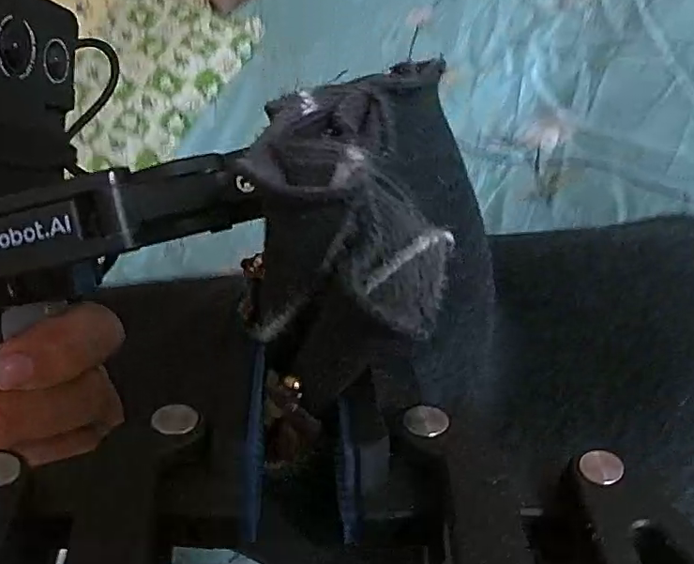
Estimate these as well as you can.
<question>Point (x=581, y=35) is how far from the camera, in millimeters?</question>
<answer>Point (x=581, y=35) appears at a camera distance of 310 mm.</answer>
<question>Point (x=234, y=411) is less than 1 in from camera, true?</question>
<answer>No</answer>
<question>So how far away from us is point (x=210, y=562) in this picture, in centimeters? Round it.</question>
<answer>Looking through the camera, point (x=210, y=562) is about 25 cm away.</answer>
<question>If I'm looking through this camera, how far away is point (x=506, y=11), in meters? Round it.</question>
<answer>From where the picture was taken, point (x=506, y=11) is about 0.39 m away.</answer>
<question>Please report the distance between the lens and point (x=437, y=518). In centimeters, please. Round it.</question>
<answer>Point (x=437, y=518) is at a depth of 7 cm.</answer>
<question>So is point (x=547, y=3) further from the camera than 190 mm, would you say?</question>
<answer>Yes</answer>
